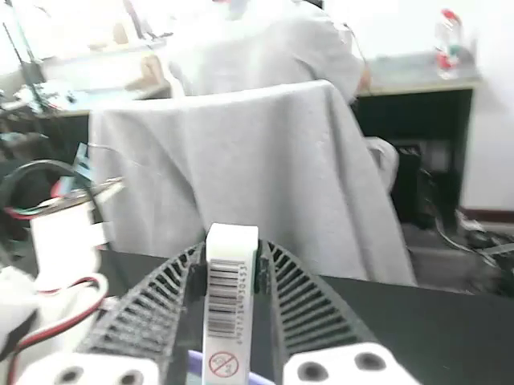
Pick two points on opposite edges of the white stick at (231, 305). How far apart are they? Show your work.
Real size ≈ 1.7 cm
Edge pixels: (205, 303), (252, 307)
Size in pixels = √((252 − 205)² + (307 − 303)²) = 47 px
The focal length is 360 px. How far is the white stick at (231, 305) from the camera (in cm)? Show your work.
Depth = focal length × real size ÷ size in pixels = 360 × 1.7 ÷ 47 = 13.0 cm
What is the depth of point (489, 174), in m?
1.717
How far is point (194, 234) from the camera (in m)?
0.877
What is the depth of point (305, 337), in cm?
8.7
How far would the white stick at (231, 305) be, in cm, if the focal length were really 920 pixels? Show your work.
Depth = focal length × real size ÷ size in pixels = 920 × 1.7 ÷ 47 = 33.3 cm
